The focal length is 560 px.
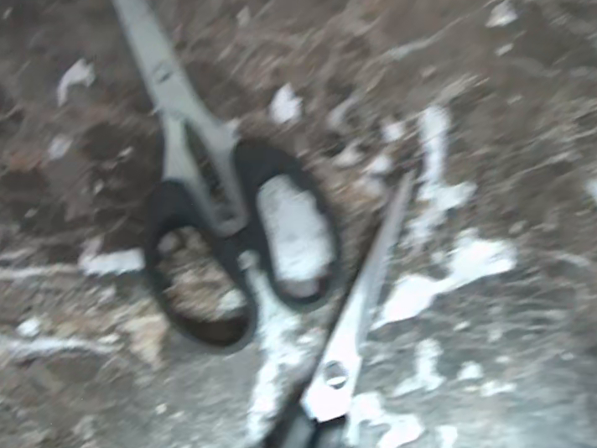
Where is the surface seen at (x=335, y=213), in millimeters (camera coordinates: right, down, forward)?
(12, -3, 173)

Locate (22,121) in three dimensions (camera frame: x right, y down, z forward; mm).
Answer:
(-79, -28, 165)

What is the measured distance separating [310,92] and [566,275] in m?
0.10

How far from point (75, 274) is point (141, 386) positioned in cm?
3.8

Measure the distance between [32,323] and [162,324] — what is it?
0.04 metres

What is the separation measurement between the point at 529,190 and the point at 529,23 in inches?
1.89

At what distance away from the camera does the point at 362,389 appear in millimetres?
182

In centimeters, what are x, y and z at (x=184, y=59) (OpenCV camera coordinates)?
(-3.3, -4.5, 16.6)

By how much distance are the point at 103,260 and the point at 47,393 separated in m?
0.04

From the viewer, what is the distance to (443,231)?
0.580 feet

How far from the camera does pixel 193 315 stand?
0.571 feet

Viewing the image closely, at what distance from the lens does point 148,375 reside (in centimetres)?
17.5

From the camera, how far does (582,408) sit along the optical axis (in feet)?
0.61

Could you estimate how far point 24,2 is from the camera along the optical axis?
0.16m

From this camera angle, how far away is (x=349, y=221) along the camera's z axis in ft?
0.57

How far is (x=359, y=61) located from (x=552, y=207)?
0.249 ft

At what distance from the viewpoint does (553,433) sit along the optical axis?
18.7 cm

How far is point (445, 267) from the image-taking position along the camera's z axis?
17.8cm
